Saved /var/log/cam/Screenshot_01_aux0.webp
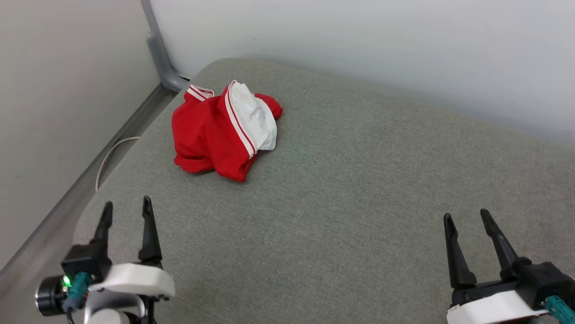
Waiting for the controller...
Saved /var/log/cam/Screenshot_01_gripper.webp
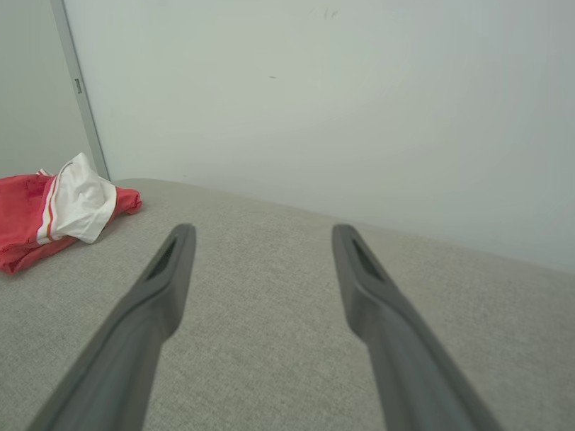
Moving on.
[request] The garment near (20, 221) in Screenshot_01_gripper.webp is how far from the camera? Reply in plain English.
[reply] As far as I can tell, the garment near (20, 221) in Screenshot_01_gripper.webp is 362 mm from the camera.
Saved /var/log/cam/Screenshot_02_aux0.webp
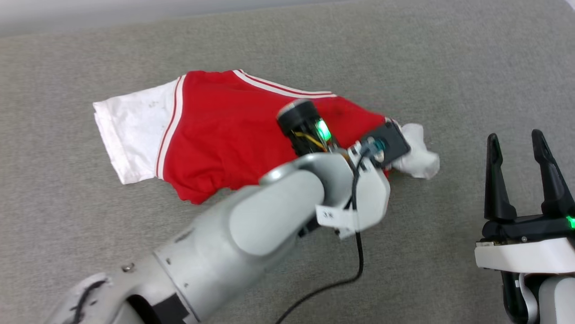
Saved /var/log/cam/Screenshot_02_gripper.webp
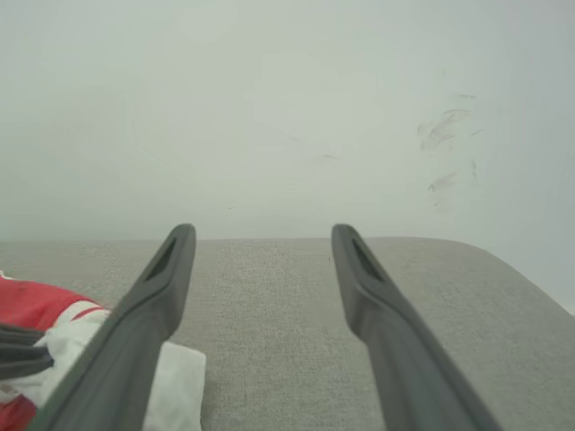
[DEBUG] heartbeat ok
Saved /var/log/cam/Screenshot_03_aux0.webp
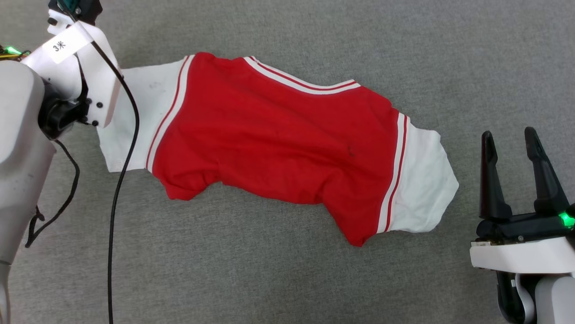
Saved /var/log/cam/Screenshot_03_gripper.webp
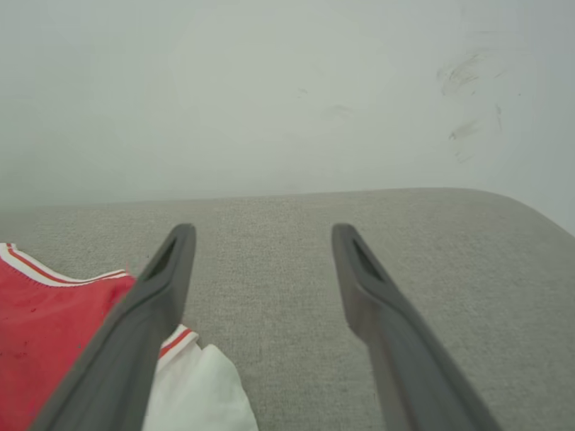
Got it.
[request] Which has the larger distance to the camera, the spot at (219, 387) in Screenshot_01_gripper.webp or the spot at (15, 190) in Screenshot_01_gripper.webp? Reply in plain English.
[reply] Given the spot at (219, 387) in Screenshot_01_gripper.webp and the spot at (15, 190) in Screenshot_01_gripper.webp, the farther one from the lens is the spot at (15, 190) in Screenshot_01_gripper.webp.
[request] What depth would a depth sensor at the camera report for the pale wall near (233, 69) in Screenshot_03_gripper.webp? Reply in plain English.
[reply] As far as I can tell, the pale wall near (233, 69) in Screenshot_03_gripper.webp is 494 mm from the camera.
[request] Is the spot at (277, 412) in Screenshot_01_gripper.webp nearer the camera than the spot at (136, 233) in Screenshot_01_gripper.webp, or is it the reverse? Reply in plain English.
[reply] Between the spot at (277, 412) in Screenshot_01_gripper.webp and the spot at (136, 233) in Screenshot_01_gripper.webp, the lens is nearest to the spot at (277, 412) in Screenshot_01_gripper.webp.
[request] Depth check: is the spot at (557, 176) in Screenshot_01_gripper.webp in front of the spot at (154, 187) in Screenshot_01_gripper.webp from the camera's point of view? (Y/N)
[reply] Y
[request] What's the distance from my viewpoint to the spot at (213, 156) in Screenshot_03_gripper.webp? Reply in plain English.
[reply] Along the camera's viewing axis, the spot at (213, 156) in Screenshot_03_gripper.webp is 554 mm out.
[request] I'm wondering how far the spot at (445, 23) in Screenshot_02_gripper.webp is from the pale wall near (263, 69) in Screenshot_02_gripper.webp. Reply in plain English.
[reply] The Euclidean distance from the pale wall near (263, 69) in Screenshot_02_gripper.webp to the spot at (445, 23) in Screenshot_02_gripper.webp measures 273 mm.
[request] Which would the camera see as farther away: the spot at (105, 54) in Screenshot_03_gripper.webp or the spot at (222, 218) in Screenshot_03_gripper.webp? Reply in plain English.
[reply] Between the spot at (222, 218) in Screenshot_03_gripper.webp and the spot at (105, 54) in Screenshot_03_gripper.webp, the one that lies farther from the camera is the spot at (105, 54) in Screenshot_03_gripper.webp.
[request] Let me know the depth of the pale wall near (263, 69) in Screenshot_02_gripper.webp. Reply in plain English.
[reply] The pale wall near (263, 69) in Screenshot_02_gripper.webp lies at roughly 511 mm from the camera.
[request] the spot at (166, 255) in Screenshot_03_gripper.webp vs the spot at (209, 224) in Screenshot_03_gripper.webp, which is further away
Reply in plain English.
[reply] Of the spot at (166, 255) in Screenshot_03_gripper.webp and the spot at (209, 224) in Screenshot_03_gripper.webp, the one farther from the camera is the spot at (209, 224) in Screenshot_03_gripper.webp.
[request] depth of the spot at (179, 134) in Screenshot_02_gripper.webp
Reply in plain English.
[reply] Along the camera's viewing axis, the spot at (179, 134) in Screenshot_02_gripper.webp is 536 mm out.
